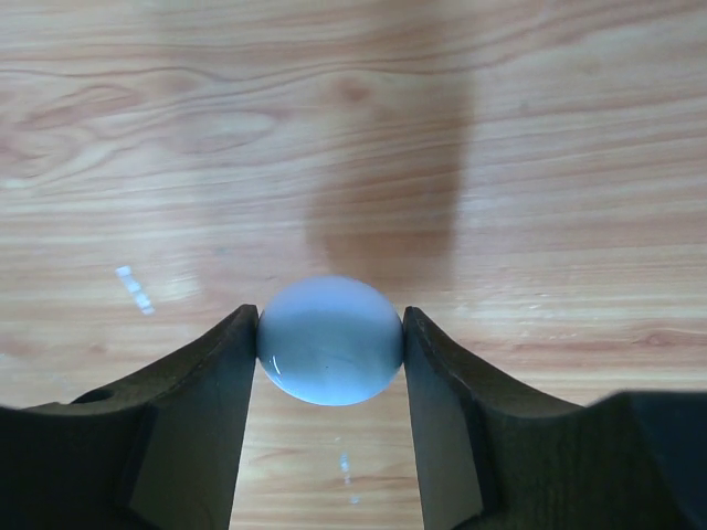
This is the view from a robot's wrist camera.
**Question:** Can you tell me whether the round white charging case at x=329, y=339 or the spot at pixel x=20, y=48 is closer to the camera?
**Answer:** the round white charging case at x=329, y=339

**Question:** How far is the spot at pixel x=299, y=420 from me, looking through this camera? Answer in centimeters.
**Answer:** 22.7 cm

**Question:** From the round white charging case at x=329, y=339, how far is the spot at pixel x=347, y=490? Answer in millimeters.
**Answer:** 166 mm

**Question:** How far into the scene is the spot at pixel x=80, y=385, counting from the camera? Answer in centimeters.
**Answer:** 23.6 cm

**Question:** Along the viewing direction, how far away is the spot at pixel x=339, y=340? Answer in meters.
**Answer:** 0.124 m

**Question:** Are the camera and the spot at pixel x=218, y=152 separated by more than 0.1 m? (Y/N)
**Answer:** Y

